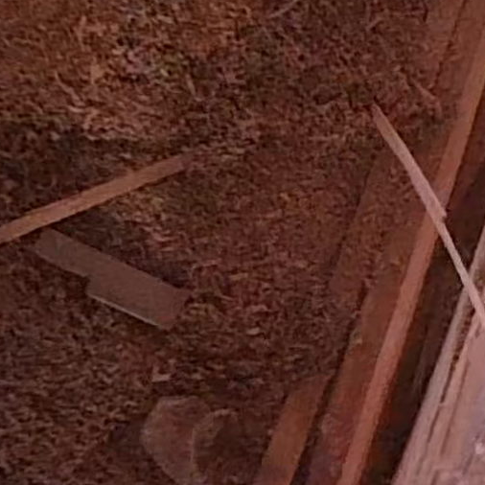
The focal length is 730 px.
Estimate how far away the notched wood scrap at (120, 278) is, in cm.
74.9
